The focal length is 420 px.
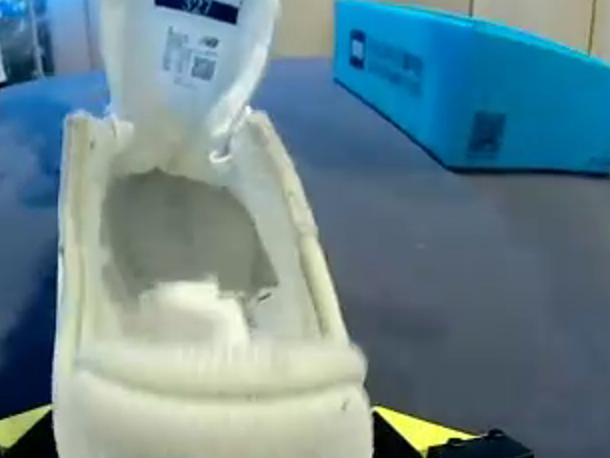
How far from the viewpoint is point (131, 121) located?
151 mm

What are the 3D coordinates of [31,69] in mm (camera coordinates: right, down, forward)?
(-1282, -826, 1634)

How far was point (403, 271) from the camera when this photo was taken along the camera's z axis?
258 millimetres

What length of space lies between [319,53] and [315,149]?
185.7 cm

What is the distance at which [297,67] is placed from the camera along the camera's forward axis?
0.76 meters

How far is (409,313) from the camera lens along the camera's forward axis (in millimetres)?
227

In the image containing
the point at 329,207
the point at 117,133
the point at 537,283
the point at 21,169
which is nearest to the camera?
the point at 117,133

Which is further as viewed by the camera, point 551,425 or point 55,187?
point 55,187

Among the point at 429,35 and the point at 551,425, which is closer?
the point at 551,425

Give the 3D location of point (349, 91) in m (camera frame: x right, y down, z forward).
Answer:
(0.073, -0.210, 0.622)

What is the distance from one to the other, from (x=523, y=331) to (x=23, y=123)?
24.40 inches

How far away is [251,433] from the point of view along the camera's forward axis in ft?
0.19

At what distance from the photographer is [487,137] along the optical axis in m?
0.39

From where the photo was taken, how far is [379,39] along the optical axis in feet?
1.64

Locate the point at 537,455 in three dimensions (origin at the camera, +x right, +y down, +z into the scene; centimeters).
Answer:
(11.4, 9.8, 15.4)

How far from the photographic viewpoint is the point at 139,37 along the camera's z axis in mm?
144

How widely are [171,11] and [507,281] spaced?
24.8 centimetres

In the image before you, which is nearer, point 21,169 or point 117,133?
point 117,133

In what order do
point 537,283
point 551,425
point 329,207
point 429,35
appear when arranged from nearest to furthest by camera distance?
point 551,425, point 537,283, point 329,207, point 429,35

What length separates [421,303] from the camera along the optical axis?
0.772 feet

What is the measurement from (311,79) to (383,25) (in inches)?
8.49

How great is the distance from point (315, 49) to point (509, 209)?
1.92m

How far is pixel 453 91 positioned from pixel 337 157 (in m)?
0.13
